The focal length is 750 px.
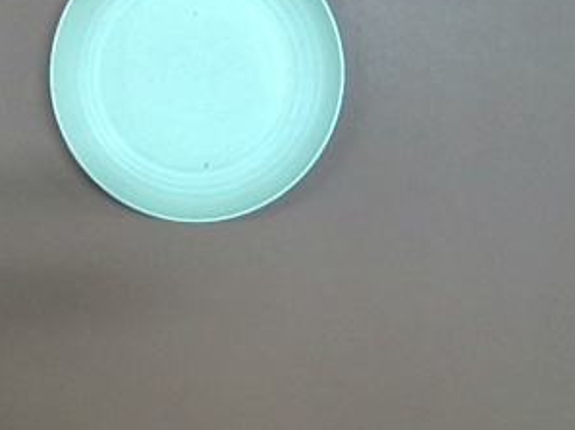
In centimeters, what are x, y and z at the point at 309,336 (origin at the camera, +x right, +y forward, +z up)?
(1.7, 63.9, -10.2)

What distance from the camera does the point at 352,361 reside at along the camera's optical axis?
64.8cm

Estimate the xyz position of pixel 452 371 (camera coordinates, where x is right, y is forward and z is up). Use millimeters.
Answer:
(137, 661, -132)

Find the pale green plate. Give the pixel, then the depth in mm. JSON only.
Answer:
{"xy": [197, 70], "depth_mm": 582}

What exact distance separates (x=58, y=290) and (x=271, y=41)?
26.6 centimetres

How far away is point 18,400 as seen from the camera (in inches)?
24.22

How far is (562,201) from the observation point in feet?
2.119

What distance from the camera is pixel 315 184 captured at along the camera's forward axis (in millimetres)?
616

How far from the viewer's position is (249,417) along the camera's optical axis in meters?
0.645

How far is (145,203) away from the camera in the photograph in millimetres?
584

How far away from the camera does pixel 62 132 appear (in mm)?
558

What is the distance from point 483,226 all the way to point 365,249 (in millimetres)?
99

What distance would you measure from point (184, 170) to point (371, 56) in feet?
0.570

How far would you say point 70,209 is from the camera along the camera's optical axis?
23.31 inches

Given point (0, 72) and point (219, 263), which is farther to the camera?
point (219, 263)

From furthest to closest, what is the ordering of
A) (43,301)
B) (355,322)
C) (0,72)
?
(355,322) → (43,301) → (0,72)

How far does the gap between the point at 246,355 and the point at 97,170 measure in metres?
0.200

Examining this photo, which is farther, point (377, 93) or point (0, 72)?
point (377, 93)
